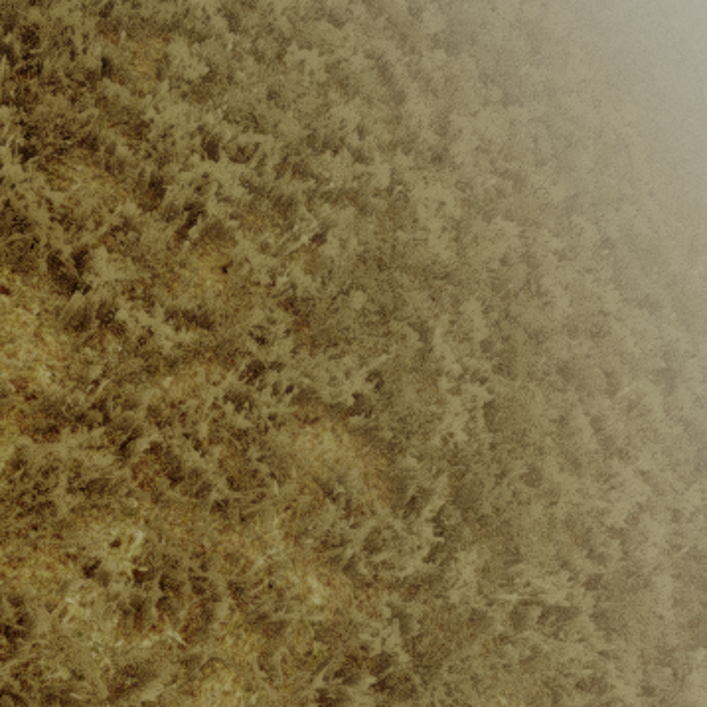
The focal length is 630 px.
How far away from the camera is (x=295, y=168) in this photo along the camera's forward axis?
6601mm

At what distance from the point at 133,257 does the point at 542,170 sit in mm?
6784

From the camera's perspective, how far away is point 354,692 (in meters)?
4.36

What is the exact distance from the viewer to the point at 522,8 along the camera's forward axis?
42.3 feet

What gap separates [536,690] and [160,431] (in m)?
3.77

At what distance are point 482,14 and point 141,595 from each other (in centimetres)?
1072

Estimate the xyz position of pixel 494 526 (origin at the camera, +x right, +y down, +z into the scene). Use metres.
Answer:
(1.28, 1.49, 5.76)

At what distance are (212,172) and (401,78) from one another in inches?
165

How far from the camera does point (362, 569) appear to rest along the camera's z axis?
478 centimetres

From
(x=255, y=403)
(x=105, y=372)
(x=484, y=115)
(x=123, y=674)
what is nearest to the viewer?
(x=123, y=674)

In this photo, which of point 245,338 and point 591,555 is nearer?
point 245,338

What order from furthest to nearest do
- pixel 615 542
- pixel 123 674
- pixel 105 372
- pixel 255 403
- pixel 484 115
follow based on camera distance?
pixel 484 115 > pixel 615 542 > pixel 255 403 > pixel 105 372 > pixel 123 674

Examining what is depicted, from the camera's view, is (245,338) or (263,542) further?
(245,338)

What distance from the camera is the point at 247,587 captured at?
4540mm

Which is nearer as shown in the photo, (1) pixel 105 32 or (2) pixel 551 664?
(2) pixel 551 664

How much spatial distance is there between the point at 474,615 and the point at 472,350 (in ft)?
8.36

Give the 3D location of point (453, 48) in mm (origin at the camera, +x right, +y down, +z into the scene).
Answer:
(1704, -5213, 10052)

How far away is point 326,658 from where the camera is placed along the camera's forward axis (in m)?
4.50

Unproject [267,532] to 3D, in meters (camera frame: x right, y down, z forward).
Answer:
(-0.58, 1.22, 4.78)

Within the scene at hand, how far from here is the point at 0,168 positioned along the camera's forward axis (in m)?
4.51

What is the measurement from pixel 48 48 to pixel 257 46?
2536 millimetres

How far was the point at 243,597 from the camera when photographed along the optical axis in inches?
173

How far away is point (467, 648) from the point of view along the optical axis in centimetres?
450
